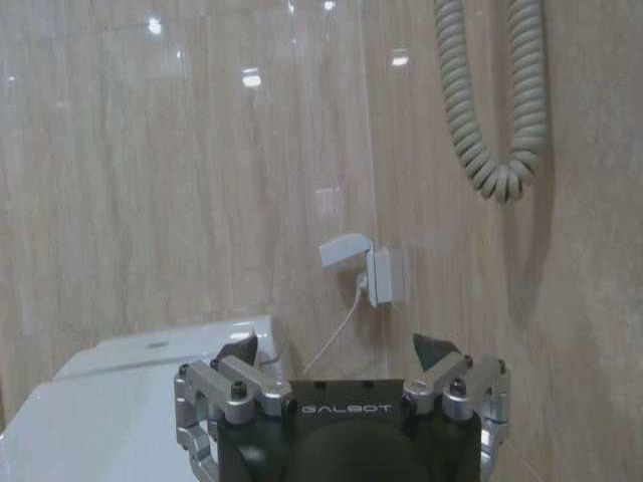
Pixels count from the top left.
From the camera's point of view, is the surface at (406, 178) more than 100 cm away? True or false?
False
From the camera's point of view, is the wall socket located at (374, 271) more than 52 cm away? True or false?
True
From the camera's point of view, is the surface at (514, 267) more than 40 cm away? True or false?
False
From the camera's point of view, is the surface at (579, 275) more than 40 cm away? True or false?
False
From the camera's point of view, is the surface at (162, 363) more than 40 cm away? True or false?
True
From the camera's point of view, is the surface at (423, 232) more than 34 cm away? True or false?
True
